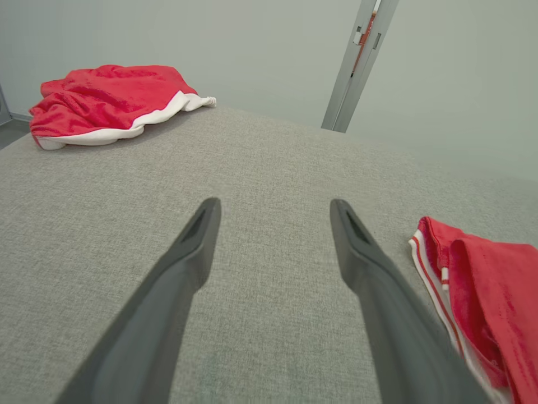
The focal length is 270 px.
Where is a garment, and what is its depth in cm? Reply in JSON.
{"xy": [96, 110], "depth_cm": 30.8}
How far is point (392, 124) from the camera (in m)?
0.74
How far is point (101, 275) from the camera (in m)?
0.18
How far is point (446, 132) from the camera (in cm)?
73.2
